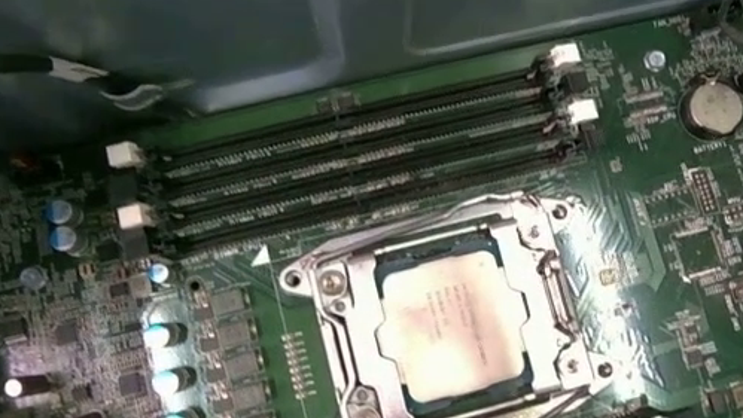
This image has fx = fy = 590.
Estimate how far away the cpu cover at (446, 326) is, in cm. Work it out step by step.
Physical size ≈ 8.2 cm
Opposite edges: (328, 360), (567, 293)
Size in pixels = √((567 - 328)² + (360 - 293)²) = 248 px
Distance from the camera = focal length × physical size / size in pixels = 590 × 8.2 / 248 = 19.5 cm
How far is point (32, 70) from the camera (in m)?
0.151
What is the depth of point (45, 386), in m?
0.186
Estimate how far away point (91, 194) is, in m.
0.198
